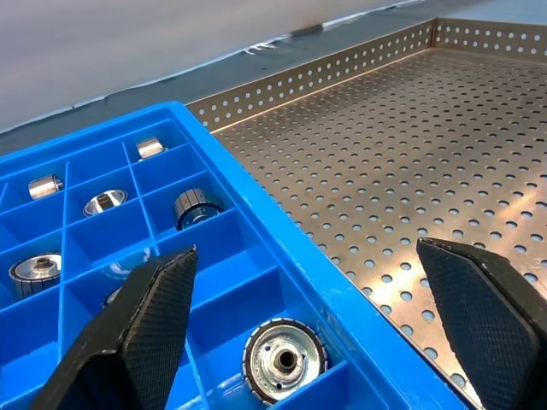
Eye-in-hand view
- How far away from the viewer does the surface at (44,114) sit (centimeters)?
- 58.1 cm
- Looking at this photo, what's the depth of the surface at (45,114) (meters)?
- 0.581 m
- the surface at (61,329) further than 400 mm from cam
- no
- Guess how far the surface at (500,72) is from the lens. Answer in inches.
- 16.5 in
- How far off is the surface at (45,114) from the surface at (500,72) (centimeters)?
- 70.0 cm
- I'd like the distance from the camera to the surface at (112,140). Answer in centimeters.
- 30.7 cm
